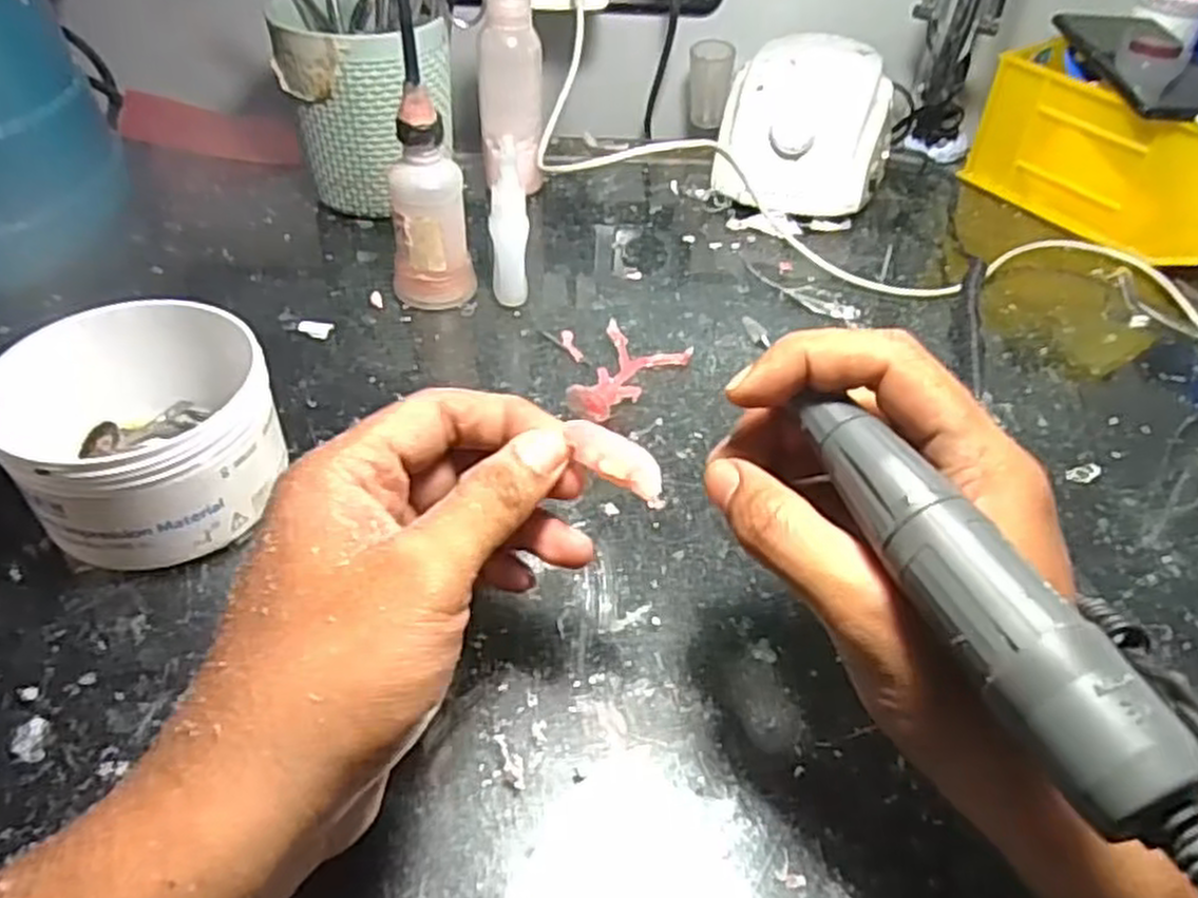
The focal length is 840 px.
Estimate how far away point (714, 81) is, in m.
0.58
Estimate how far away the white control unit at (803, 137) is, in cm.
55.7
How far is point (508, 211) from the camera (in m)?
0.42
